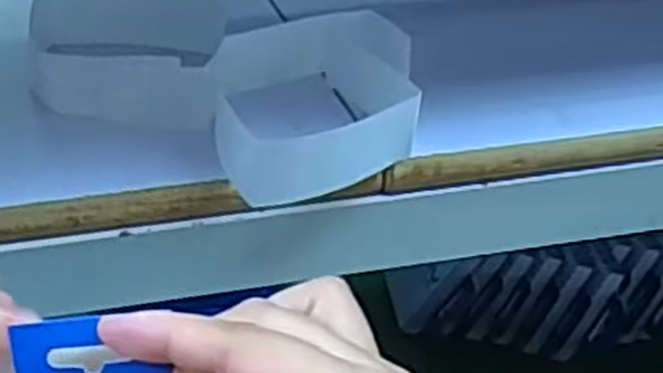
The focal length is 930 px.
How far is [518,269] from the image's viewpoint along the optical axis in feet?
2.015

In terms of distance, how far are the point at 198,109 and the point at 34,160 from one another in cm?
7.4

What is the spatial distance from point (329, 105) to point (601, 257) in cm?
25.2

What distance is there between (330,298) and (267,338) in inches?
1.66

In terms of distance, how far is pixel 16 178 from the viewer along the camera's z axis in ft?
1.249

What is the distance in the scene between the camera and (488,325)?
0.633 metres

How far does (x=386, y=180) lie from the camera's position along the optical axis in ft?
1.282

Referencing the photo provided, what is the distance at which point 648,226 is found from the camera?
456mm

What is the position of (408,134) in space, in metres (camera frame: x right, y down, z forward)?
(0.030, -0.020, 0.382)

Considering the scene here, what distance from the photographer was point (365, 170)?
37.6cm

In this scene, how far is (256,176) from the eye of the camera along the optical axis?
0.352 meters

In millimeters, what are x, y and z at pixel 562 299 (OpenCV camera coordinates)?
(145, 73, 615)

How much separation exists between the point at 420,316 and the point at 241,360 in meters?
0.398

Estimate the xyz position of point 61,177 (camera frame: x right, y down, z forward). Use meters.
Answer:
(-0.115, -0.004, 0.385)

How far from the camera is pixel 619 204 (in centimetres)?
45.1

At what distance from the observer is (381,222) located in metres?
0.444

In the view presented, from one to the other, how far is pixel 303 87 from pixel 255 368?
0.218 meters
